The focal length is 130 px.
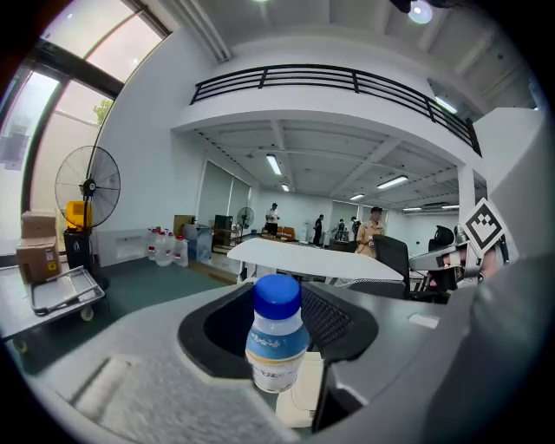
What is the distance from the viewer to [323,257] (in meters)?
0.987

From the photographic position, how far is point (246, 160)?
4.122 meters

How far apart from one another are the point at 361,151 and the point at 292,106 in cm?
192.0

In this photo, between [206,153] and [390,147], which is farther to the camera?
[206,153]

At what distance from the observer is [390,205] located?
474.9 cm

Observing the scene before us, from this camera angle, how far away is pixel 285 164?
3.779 meters

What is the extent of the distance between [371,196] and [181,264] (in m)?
6.801

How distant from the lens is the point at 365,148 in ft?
7.341

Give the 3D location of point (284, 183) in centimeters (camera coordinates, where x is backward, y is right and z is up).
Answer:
(-548.5, 30.6, 155.9)

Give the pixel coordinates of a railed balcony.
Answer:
[329,82]

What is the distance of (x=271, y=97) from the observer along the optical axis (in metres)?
1.429

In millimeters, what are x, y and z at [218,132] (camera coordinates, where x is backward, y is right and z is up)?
(-2471, -1291, 1959)

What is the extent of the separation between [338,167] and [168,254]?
176.66 inches

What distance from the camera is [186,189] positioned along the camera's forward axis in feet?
8.685

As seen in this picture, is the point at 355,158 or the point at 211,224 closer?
the point at 355,158

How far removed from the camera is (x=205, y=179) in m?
3.353

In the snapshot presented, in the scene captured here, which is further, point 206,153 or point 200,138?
point 206,153

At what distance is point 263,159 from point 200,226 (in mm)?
2657
